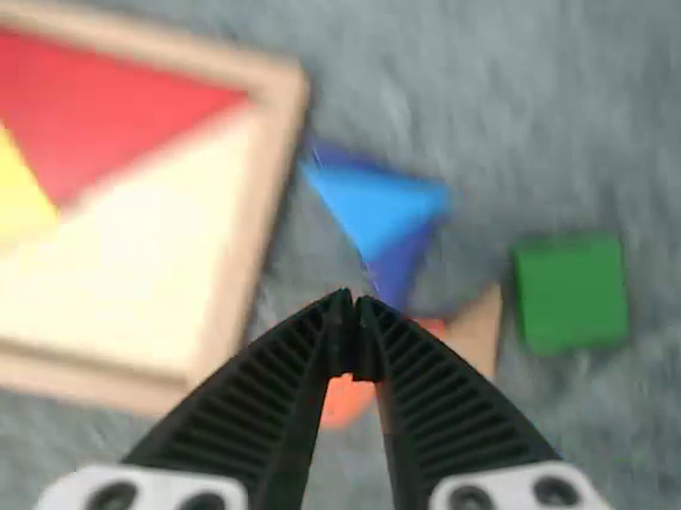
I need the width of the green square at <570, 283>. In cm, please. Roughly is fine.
4 cm
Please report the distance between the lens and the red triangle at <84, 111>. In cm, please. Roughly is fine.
17 cm
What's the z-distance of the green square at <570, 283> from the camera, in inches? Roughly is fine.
7 in
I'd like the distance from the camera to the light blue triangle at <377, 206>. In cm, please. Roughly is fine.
17 cm
